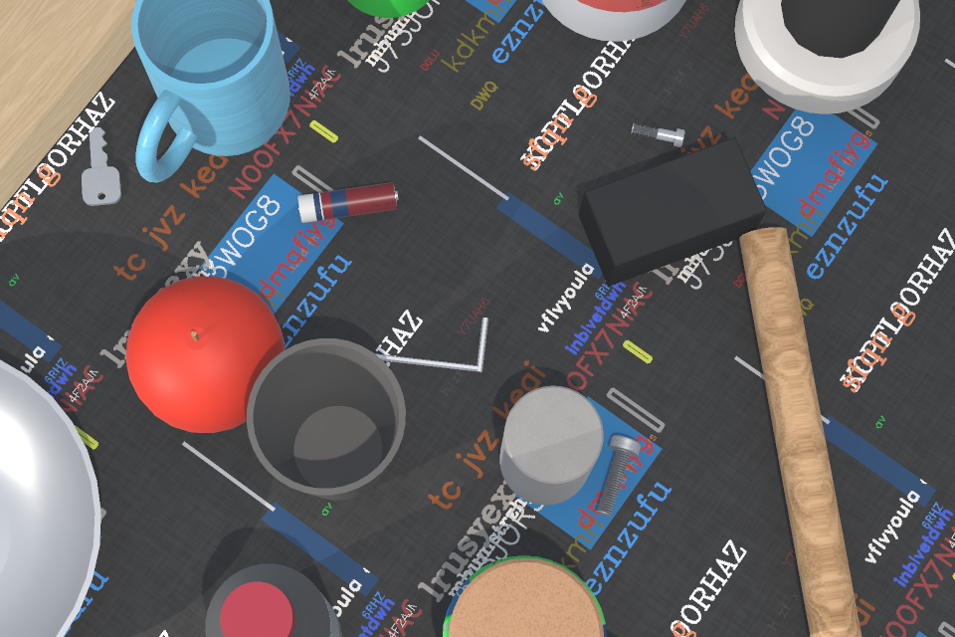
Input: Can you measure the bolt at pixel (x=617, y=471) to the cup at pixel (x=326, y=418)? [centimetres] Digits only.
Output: 14.9
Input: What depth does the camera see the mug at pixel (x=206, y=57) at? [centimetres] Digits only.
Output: 97.0
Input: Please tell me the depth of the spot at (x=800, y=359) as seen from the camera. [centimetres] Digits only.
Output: 91.7
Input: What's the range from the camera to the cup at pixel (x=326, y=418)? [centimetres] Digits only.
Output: 92.7
